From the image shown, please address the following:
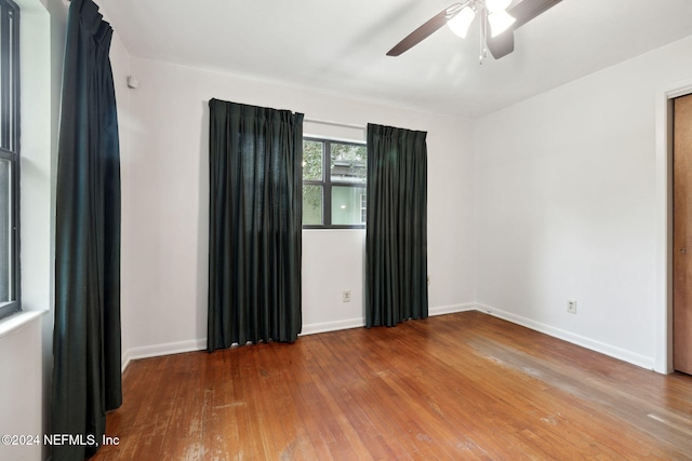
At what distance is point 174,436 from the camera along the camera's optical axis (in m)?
1.65

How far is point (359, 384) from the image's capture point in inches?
87.4

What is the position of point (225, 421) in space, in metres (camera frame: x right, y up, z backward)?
(-0.71, -1.13, -1.79)

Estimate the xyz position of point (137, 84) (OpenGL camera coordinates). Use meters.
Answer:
(-1.75, 1.22, -2.55)

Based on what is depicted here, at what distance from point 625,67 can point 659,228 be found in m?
1.40

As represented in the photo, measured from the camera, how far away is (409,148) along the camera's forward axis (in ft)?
11.9

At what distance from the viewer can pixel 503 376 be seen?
2.34m

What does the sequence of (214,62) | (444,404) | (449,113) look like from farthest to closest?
1. (449,113)
2. (214,62)
3. (444,404)

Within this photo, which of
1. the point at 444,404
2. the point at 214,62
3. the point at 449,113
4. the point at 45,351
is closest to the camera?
the point at 45,351

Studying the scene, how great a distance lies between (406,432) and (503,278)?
8.79 feet

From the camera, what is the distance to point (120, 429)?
171cm

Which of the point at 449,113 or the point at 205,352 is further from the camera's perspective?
the point at 449,113

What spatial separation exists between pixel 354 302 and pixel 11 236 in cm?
274

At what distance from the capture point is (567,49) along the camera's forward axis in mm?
2416

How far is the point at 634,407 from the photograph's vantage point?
1927 mm

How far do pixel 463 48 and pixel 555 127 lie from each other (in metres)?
1.53

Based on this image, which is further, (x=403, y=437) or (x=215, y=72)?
(x=215, y=72)

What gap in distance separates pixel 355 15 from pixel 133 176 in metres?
2.17

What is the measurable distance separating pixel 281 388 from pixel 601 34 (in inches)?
136

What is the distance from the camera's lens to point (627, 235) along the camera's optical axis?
8.59ft

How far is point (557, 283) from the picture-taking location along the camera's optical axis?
3180 millimetres

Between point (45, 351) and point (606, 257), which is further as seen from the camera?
point (606, 257)

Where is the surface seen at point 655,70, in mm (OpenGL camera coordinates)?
(2472, 1277, -2426)
